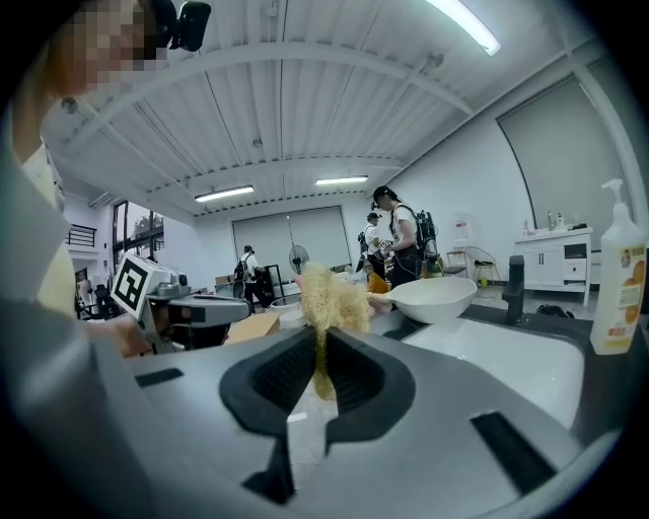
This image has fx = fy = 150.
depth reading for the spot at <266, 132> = 1.79 m
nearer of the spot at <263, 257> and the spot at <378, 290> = The spot at <378, 290>
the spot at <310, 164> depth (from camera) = 2.67 m
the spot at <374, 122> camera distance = 1.91 m
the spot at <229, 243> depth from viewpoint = 4.18 m
